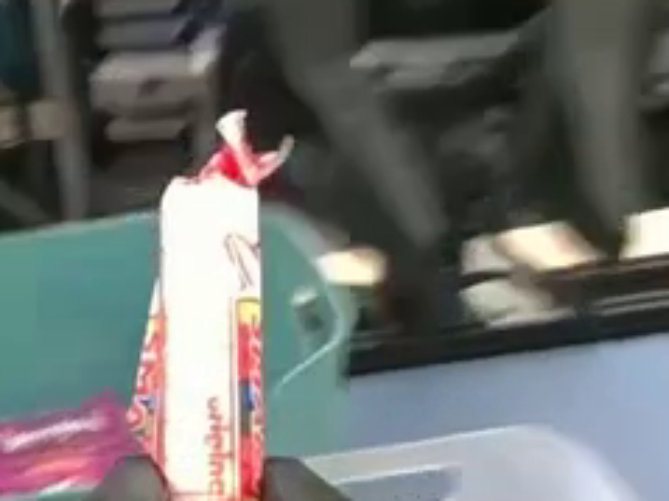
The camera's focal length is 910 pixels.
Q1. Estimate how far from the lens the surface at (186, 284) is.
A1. 0.110m

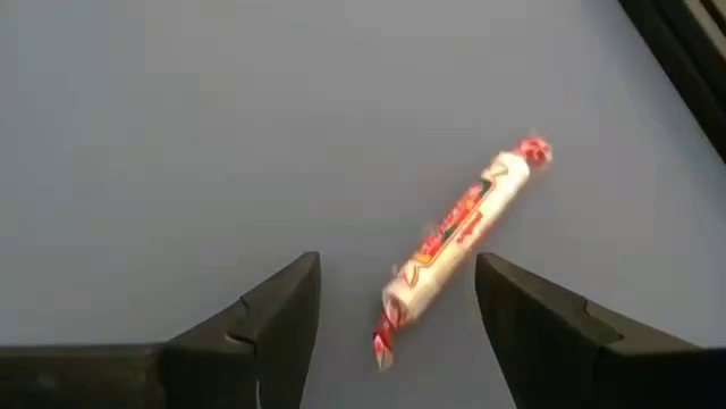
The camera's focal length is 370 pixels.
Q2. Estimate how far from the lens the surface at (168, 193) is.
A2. 0.116m

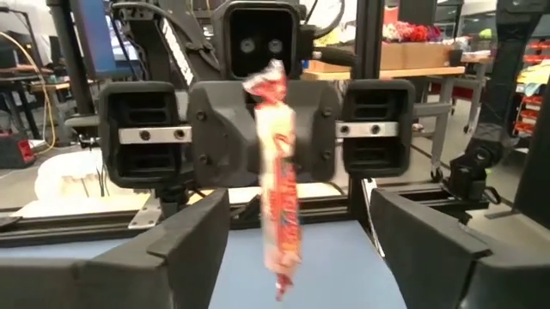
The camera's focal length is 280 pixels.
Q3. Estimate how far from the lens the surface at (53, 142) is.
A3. 3.670m

